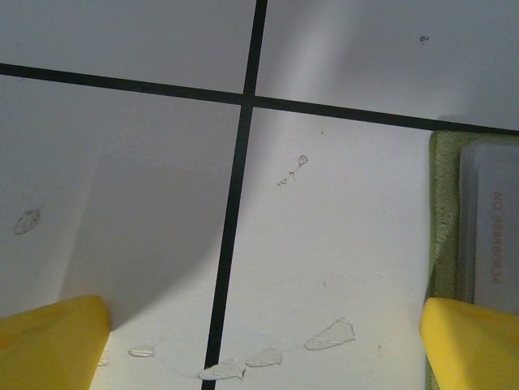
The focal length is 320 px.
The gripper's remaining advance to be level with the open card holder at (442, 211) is 2 cm.
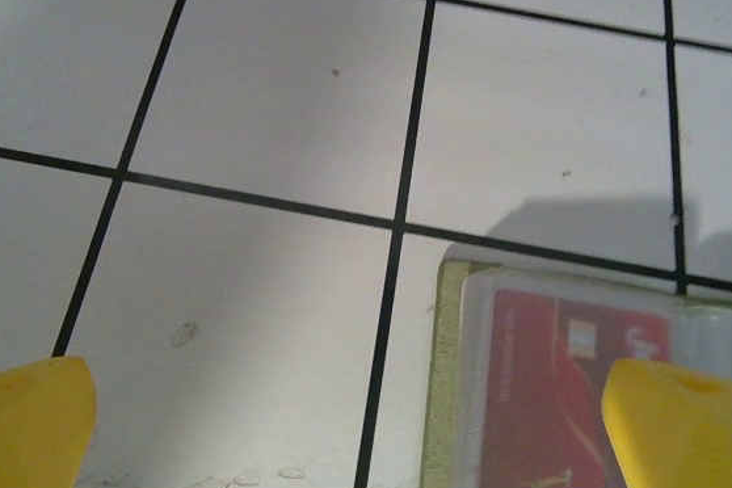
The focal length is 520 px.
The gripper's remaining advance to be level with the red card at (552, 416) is 4 cm.
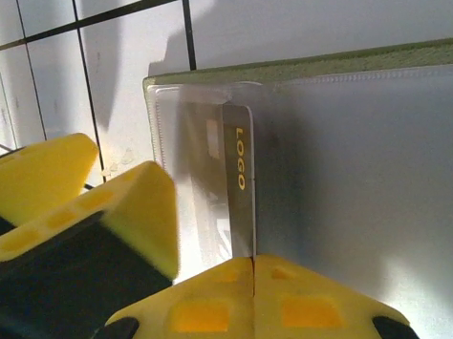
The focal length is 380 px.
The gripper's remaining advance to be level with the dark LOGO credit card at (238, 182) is 3 cm.
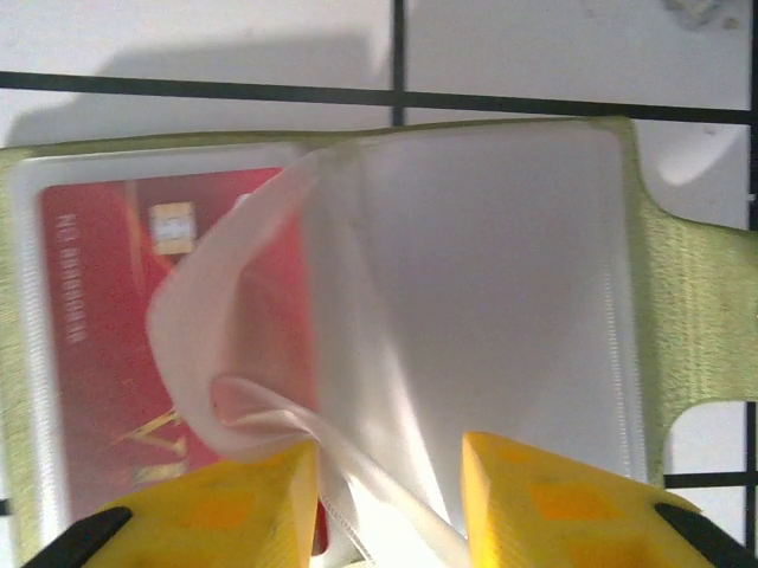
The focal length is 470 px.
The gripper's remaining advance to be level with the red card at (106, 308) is 2 cm.
